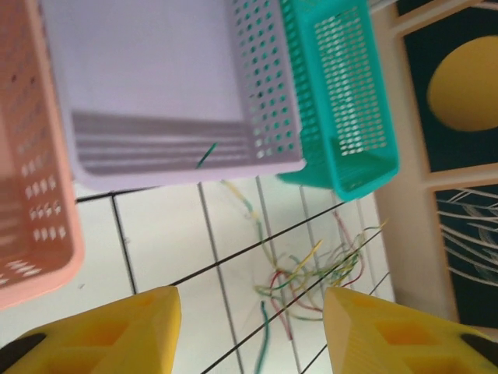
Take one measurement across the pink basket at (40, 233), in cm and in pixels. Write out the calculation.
Physical span ≈ 15.3 cm
Edges: (41, 21), (41, 294)
Span in pixels = 294 − 21 = 273 px
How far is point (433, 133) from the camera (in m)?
0.665
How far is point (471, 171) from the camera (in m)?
0.633
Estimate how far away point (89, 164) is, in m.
0.261
